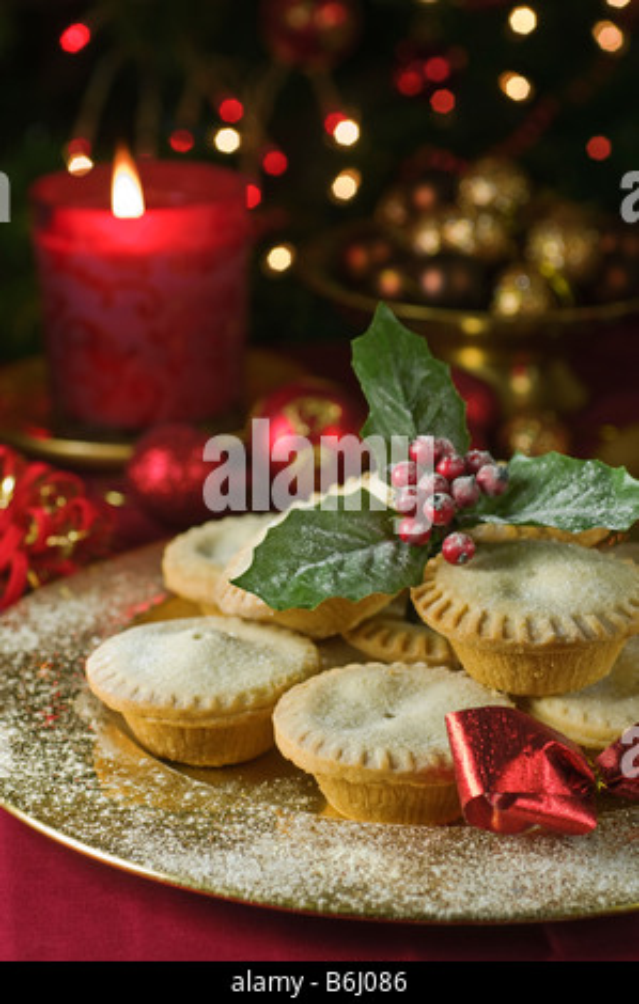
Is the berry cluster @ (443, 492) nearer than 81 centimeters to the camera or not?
Yes
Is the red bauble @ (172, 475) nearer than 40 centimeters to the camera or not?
No
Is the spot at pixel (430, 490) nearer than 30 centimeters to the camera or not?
No
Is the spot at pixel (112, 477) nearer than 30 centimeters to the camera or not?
No
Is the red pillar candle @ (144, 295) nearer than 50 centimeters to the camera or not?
No
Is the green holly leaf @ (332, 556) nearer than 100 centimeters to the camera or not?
Yes
